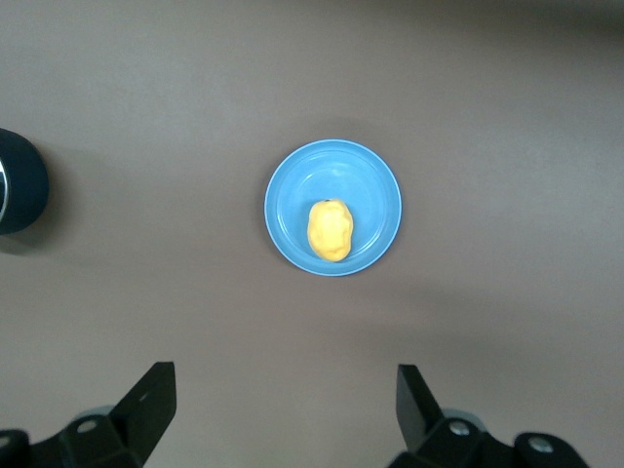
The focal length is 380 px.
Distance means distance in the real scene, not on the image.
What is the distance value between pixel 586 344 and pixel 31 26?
96.9 cm

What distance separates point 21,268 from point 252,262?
364 mm

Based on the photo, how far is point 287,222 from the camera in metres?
0.56

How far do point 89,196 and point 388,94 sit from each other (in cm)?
47.5

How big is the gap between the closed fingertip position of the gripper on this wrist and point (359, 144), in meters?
0.43

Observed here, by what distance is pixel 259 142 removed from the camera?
559 millimetres

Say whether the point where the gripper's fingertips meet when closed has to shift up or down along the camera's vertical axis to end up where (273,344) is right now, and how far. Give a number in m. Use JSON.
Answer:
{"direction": "down", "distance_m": 0.115}

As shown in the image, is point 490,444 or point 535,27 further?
point 535,27

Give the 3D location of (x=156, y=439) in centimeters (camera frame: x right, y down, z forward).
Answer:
(-5.6, 7.2, 13.2)

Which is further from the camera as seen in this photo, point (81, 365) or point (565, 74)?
point (81, 365)

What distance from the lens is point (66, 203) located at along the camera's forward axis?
573 millimetres

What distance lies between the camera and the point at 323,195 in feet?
1.85

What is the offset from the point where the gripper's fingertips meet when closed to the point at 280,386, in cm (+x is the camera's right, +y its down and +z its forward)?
(-4.5, 18.7, 45.0)

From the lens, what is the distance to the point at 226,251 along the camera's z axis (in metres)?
0.58

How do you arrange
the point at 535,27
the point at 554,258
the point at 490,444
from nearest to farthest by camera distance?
the point at 490,444 → the point at 535,27 → the point at 554,258

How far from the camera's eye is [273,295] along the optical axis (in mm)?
592

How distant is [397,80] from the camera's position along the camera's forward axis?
1.787ft

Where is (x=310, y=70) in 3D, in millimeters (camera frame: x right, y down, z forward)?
(-6, -238, 543)

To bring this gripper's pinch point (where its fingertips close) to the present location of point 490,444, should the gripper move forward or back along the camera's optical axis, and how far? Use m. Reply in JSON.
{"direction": "back", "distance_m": 0.060}

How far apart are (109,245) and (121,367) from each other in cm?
20.2

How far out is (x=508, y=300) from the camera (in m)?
0.59

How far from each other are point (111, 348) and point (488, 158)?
661mm

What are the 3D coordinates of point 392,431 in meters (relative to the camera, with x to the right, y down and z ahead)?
(0.130, 0.326, 0.624)

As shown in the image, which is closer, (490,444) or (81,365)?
(490,444)

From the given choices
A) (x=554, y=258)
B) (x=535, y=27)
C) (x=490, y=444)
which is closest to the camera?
(x=490, y=444)

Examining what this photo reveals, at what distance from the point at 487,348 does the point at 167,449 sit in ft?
1.83

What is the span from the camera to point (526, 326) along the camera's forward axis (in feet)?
1.96
